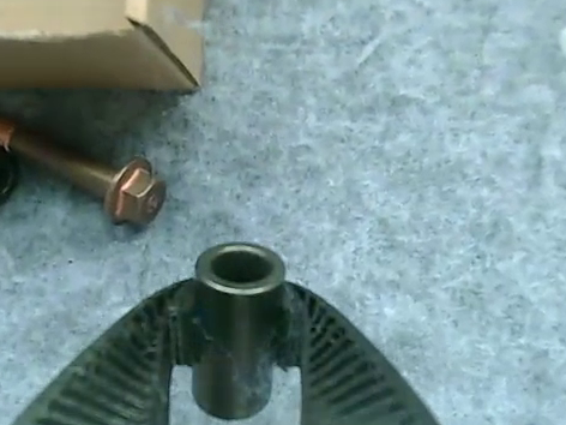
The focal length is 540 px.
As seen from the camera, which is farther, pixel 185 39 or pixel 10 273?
pixel 10 273

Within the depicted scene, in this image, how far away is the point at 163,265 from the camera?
16.0 centimetres

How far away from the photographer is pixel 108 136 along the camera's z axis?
0.163m

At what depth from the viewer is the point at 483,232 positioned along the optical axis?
150 mm

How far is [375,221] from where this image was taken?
0.503 ft

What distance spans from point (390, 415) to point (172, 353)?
0.139 ft

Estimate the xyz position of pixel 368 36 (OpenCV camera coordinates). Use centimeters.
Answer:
(2.5, -5.1, 15.5)

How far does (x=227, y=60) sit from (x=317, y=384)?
0.335 ft

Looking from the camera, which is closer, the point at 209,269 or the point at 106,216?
the point at 209,269

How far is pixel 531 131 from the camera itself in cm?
15.0

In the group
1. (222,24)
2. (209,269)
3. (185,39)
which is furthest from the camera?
(222,24)

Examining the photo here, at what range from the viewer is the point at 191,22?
146 mm

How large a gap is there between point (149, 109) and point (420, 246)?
8.9 cm

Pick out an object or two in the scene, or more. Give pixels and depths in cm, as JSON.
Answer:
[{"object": "black sleeve", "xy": [236, 325], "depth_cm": 10.9}]

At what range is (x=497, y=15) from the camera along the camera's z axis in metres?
0.152

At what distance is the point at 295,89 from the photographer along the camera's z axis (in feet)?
0.516

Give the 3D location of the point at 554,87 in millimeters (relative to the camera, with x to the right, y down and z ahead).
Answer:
(74, -34, 150)

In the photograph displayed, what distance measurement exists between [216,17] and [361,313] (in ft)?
0.318
